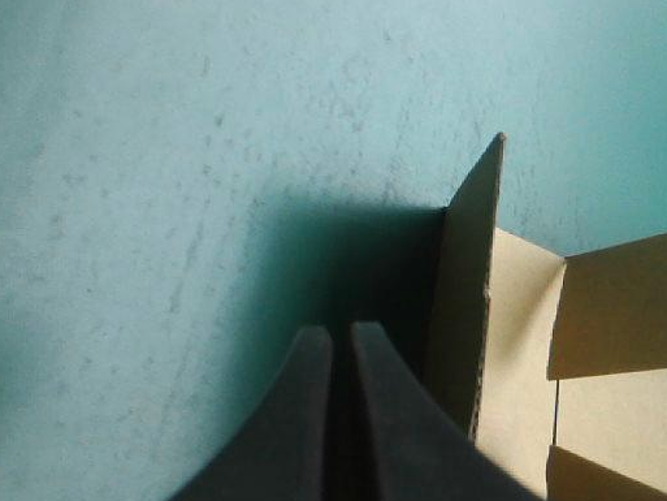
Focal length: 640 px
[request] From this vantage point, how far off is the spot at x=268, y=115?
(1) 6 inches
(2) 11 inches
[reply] 2
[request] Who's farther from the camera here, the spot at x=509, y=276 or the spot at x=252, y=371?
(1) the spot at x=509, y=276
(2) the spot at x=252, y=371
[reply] 1
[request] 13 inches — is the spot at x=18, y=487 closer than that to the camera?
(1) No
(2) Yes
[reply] 2
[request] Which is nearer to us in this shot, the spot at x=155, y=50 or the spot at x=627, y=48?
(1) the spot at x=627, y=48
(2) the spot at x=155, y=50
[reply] 2
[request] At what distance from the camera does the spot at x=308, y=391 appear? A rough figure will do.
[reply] 4 inches
